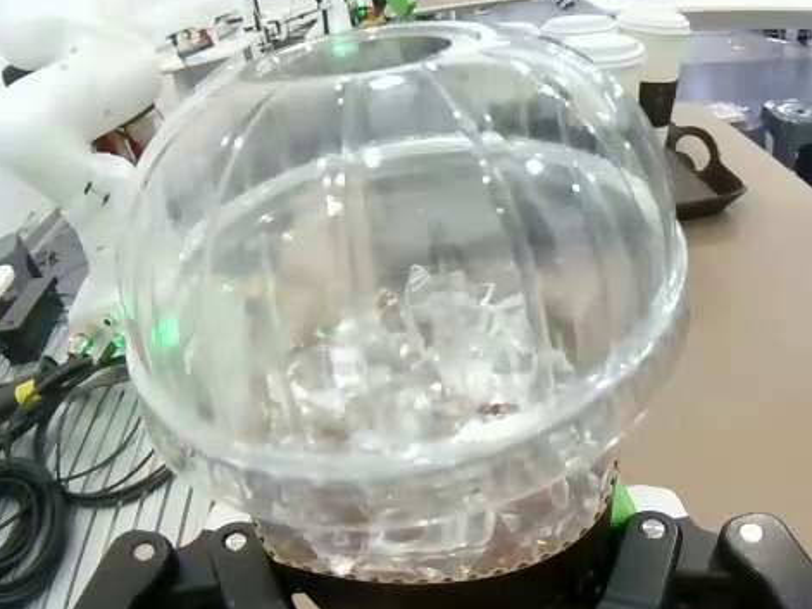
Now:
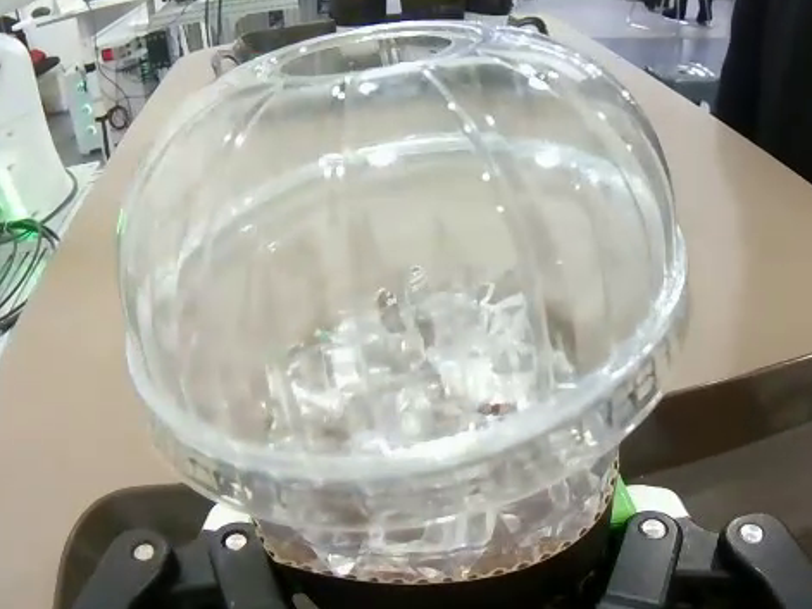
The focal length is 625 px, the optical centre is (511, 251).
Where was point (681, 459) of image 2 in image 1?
out of view
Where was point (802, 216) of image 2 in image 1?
out of view
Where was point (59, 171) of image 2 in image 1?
hidden
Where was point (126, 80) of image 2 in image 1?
hidden
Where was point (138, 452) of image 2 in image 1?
out of view
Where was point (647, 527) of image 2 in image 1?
on the gripper
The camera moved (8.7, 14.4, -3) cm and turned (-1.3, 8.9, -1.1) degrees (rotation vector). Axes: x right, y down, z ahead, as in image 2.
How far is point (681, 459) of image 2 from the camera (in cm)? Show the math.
Same point in image 1: out of view, so can't triangulate
Estimated depth ≈ 24.1 cm
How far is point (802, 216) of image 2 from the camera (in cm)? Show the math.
Same point in image 1: out of view, so can't triangulate
Estimated depth ≈ 41.9 cm
